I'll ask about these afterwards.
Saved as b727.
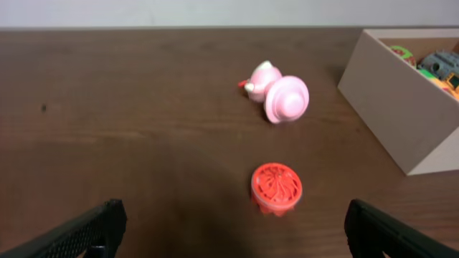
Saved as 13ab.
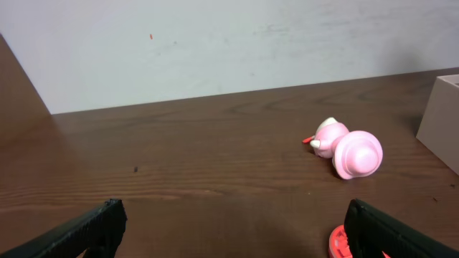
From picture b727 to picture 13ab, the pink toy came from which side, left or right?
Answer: left
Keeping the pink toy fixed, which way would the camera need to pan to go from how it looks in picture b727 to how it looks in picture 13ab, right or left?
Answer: left
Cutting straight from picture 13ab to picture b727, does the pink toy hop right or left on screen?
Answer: left
